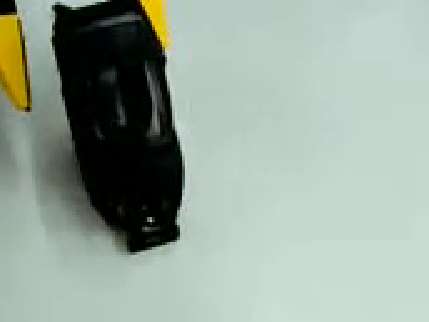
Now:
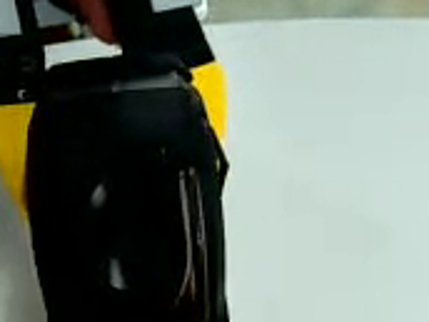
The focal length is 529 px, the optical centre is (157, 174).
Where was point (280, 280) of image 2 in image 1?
[212, 131]
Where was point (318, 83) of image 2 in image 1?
out of view
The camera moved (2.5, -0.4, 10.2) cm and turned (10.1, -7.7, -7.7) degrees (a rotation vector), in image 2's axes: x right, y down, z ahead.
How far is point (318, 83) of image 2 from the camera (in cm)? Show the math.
In image 1: out of view, so can't triangulate
Depth ≈ 34.4 cm
